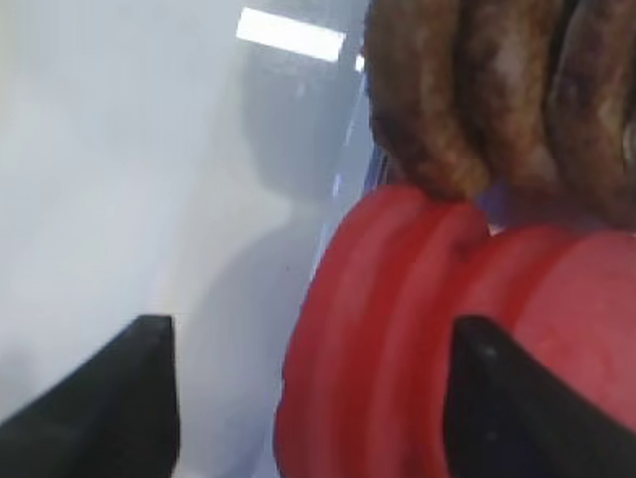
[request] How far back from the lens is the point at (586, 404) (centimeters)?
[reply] 9.2
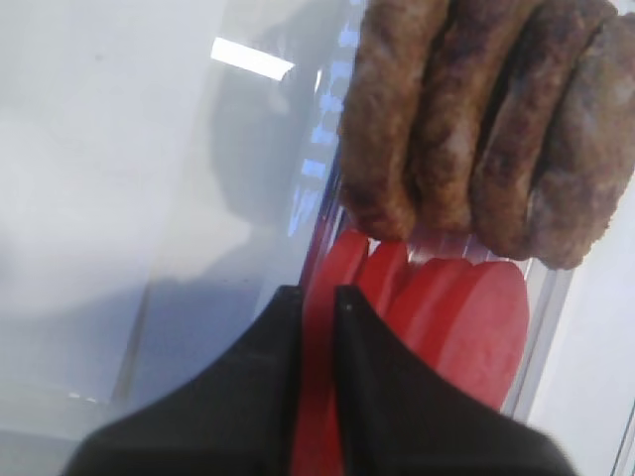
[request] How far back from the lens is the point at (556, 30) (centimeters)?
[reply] 13.3
